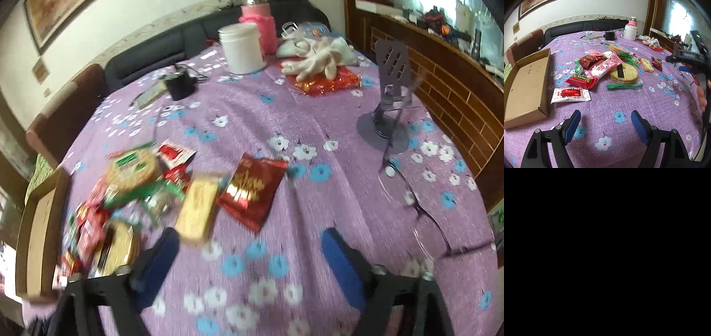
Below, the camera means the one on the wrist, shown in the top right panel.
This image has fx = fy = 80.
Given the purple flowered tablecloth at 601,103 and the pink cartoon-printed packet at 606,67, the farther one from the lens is the pink cartoon-printed packet.
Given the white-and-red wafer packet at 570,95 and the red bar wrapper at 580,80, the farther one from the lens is the red bar wrapper.
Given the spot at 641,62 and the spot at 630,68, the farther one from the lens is the spot at 641,62.
